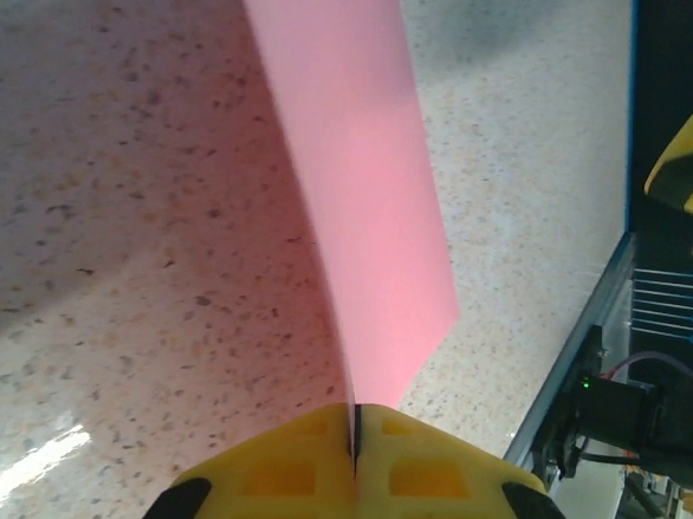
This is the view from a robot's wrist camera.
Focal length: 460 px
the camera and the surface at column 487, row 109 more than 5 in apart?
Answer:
yes
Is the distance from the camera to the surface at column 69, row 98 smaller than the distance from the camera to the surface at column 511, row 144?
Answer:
yes
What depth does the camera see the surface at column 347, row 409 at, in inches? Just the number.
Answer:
3.4
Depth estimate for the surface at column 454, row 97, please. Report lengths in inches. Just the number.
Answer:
9.3
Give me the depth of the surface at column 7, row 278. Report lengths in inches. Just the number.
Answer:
4.0
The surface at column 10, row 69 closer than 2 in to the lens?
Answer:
no
